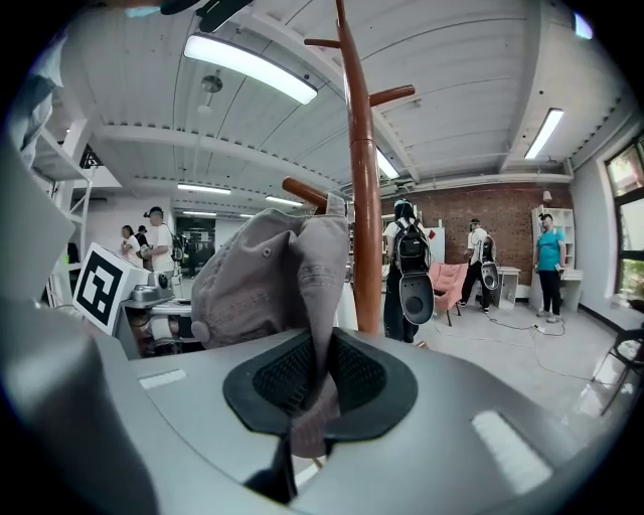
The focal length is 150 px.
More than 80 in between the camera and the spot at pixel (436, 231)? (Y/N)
Y
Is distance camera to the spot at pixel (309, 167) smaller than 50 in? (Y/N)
N
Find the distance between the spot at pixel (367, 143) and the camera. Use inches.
5.8 in
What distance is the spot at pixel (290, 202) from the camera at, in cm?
418.2 cm
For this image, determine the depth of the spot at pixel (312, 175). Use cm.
329.0 cm
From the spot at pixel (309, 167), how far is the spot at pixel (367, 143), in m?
3.438 m
